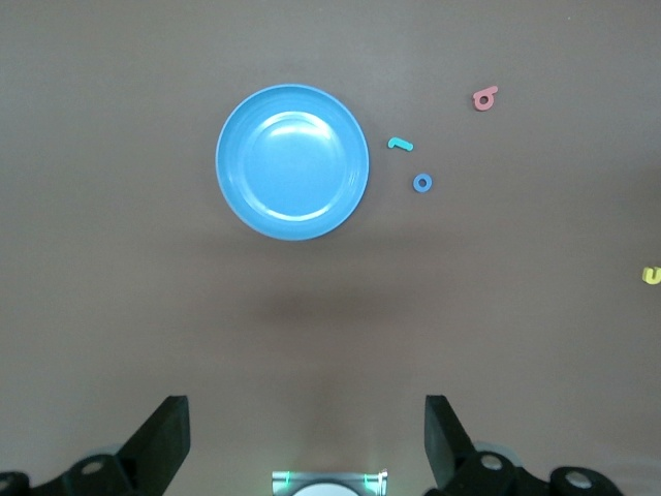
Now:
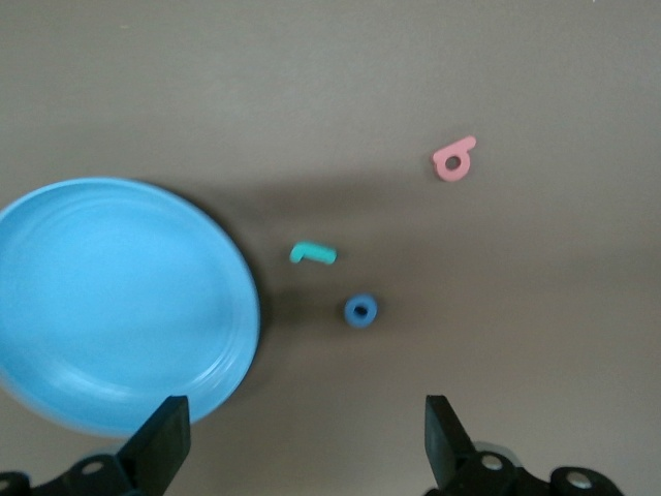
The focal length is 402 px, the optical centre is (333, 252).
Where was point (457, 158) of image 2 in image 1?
[486, 97]
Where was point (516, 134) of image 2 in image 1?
[521, 88]
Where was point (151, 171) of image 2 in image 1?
[320, 87]
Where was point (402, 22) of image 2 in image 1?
[465, 20]
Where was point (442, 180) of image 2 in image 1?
[477, 109]
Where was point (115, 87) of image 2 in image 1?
[310, 39]
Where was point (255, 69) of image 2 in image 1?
[384, 38]
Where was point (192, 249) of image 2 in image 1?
[336, 132]
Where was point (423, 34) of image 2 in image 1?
[475, 27]
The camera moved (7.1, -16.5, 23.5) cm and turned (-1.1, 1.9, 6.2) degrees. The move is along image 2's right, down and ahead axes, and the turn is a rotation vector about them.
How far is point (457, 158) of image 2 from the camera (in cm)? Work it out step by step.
Same point in image 1: (486, 97)
Lens distortion: small
Without the rotation = (486, 97) rotated by (1.1, -1.9, -6.2) degrees = (454, 75)
Disparity in y = 75 - 158 = -83 px
Pixels from centre = 75 - 252 = -177 px
Depth = (focal length * move down - pixels from centre * move ahead) / disparity = (402 * (-16.5) - (-177) * 23.5) / (-83) = (-6633 - (-4159.5)) / (-83) = -2473.5 / (-83) = 29.8 cm
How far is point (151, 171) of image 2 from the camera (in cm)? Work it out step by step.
Same point in image 1: (320, 87)
Lens distortion: small
Without the rotation = (320, 87) rotated by (1.1, -1.9, -6.2) degrees = (288, 81)
Disparity in x = 288 - 151 = 137 px
Pixels from centre = 288 - 333 = -45 px
Depth = (focal length * move right - pixels from centre * move ahead) / disparity = (402 * 7.1 - (-45) * 23.5) / 137 = (2854.2 - (-1057.5)) / 137 = 3911.7 / 137 = 28.6 cm
